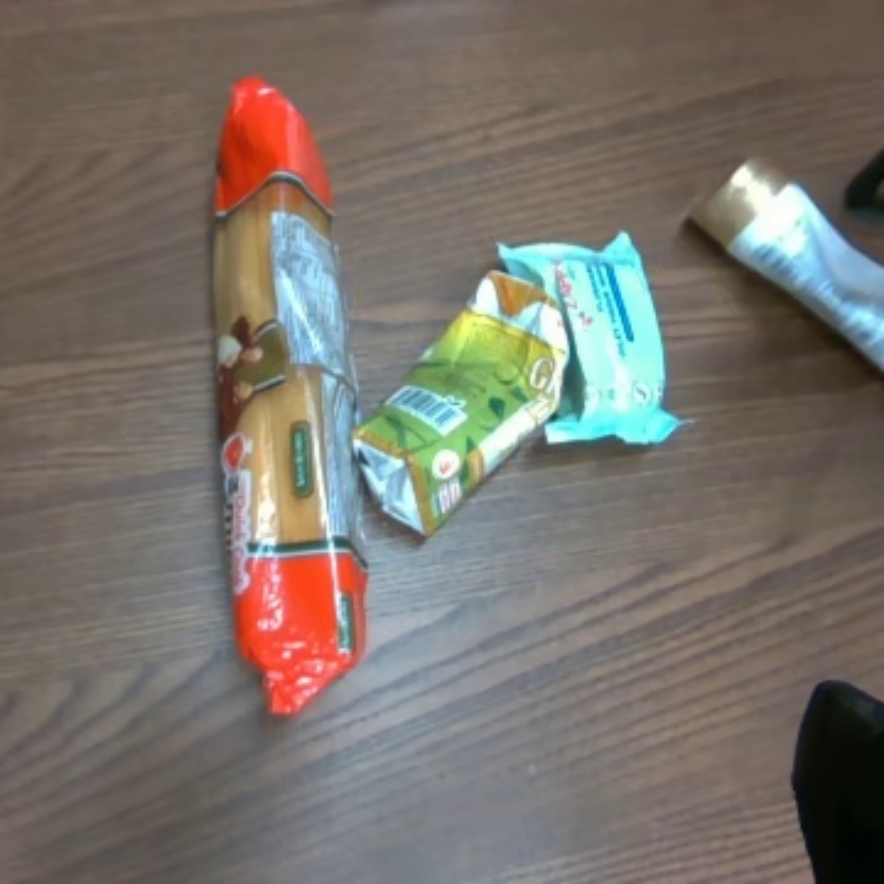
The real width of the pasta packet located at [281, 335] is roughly 6 cm.
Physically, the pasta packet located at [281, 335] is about 29 cm in length.
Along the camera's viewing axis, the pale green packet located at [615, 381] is 39 cm out.
